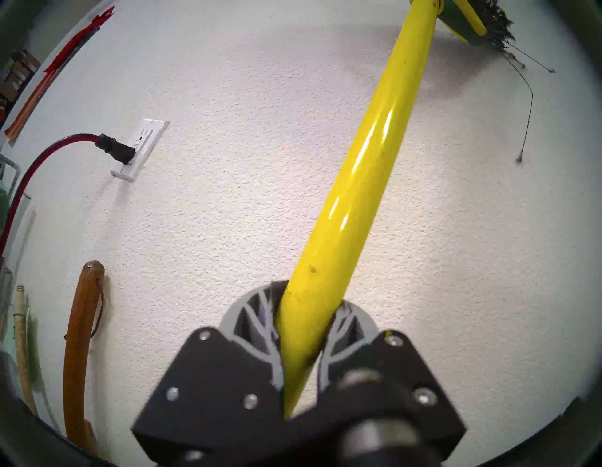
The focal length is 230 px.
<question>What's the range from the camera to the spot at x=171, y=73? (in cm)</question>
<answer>39.0</answer>
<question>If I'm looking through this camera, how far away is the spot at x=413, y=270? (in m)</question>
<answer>0.203</answer>
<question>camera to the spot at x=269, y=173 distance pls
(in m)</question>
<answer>0.267</answer>
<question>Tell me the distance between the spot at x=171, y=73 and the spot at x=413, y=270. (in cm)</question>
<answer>52.1</answer>
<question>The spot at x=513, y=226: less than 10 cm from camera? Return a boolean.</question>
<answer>false</answer>
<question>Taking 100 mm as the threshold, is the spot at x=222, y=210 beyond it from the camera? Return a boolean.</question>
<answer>true</answer>
